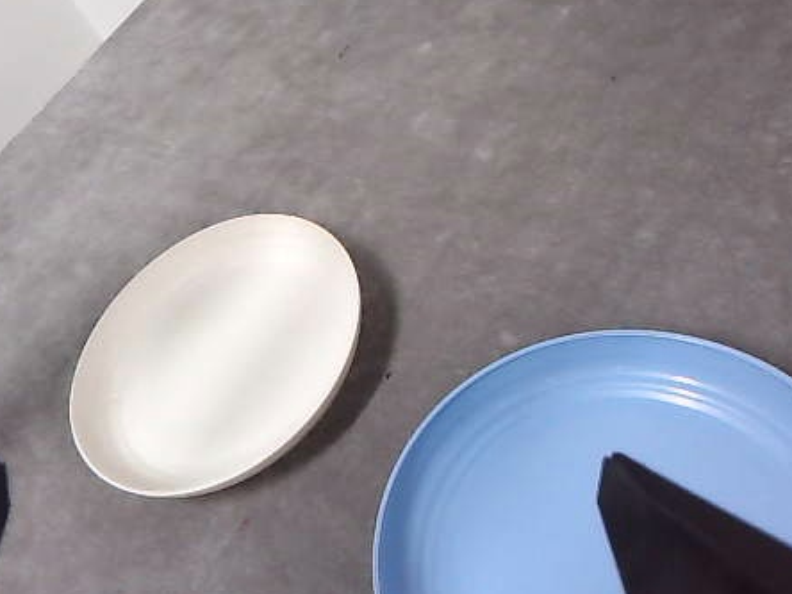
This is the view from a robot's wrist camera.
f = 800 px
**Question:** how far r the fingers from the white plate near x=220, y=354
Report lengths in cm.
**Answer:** About 37.6 centimeters.

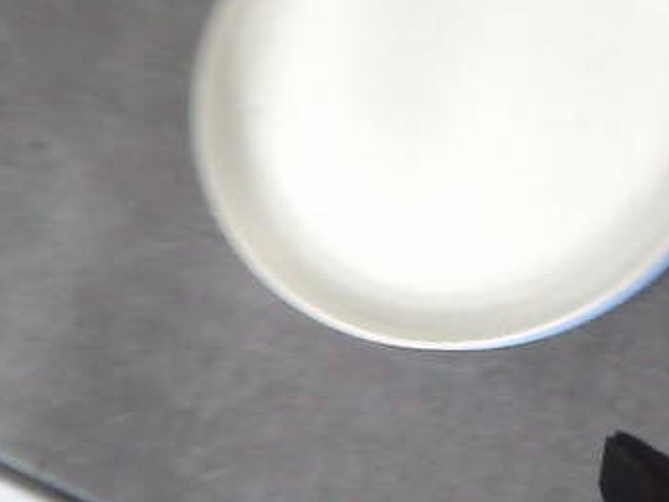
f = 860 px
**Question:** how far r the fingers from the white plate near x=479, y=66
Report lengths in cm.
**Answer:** About 26.5 centimeters.

